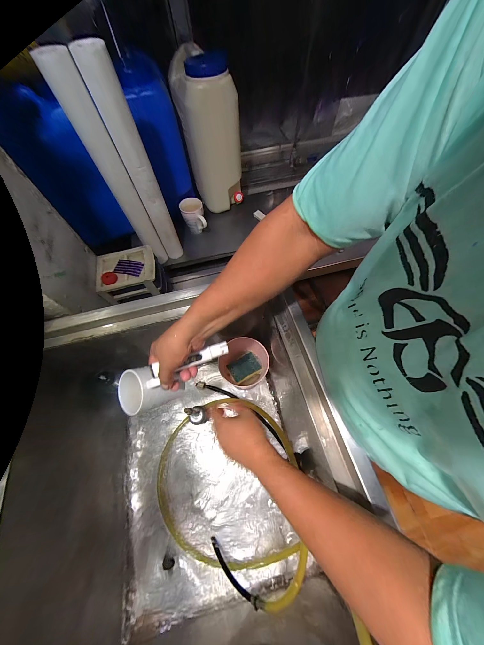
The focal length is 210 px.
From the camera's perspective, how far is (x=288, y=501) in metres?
0.261

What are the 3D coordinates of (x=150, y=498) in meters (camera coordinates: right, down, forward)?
(-0.267, 0.511, 0.610)

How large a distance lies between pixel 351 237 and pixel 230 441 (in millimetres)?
338

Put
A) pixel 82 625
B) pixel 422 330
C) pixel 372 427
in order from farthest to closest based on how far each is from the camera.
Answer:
pixel 82 625 → pixel 372 427 → pixel 422 330

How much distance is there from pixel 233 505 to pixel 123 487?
1.055 ft

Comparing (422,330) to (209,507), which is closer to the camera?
(422,330)

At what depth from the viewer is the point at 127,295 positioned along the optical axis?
0.627 metres

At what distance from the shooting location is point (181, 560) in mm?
556

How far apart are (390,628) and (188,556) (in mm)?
598

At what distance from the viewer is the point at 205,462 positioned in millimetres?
649

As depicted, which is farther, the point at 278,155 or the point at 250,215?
the point at 278,155

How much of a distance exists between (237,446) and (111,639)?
59.2 centimetres

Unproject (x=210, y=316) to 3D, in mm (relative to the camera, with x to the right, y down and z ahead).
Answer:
(-46, -9, 311)

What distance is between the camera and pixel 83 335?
1.468ft

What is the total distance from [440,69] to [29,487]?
3.435 feet

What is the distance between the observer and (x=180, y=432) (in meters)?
0.685

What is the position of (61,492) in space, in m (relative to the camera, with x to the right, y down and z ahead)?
(-0.521, 0.491, 0.606)

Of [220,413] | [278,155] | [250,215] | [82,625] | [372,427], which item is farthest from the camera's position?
[278,155]

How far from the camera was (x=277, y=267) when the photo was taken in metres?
0.282

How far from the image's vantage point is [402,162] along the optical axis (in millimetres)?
168

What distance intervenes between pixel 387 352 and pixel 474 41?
0.228m

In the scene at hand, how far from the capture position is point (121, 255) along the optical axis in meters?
0.626

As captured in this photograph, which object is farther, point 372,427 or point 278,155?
point 278,155
